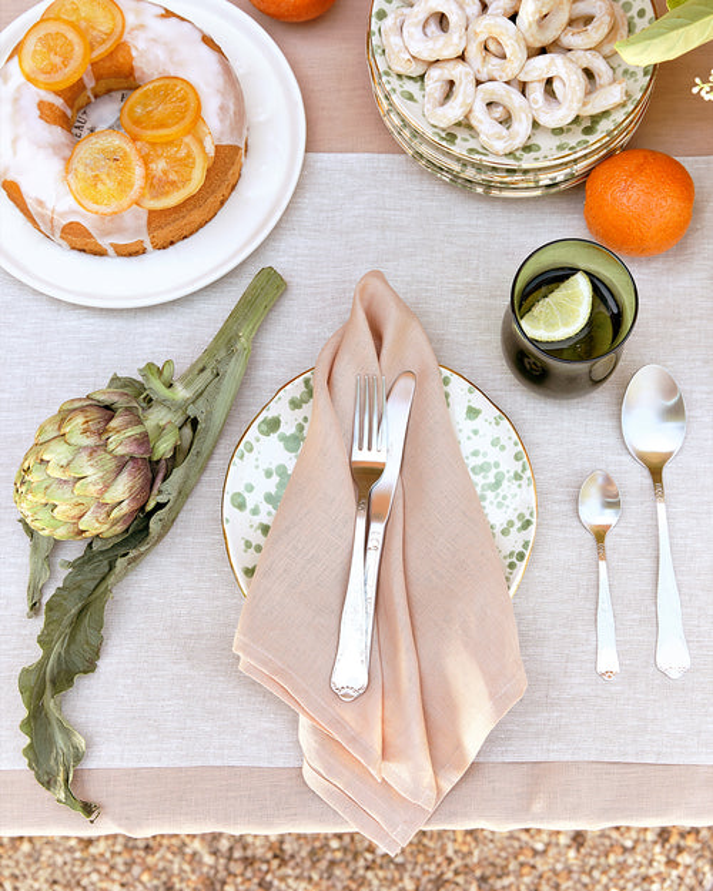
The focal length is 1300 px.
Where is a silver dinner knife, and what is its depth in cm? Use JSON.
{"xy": [384, 505], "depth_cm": 82.7}
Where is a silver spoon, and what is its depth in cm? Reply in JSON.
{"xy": [653, 451], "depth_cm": 86.5}
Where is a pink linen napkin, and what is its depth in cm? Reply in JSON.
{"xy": [414, 598], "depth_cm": 81.8}
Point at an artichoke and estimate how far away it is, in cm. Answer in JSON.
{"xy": [117, 511], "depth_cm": 81.6}
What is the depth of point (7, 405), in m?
0.895
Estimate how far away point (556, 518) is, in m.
0.863
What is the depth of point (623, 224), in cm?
85.8
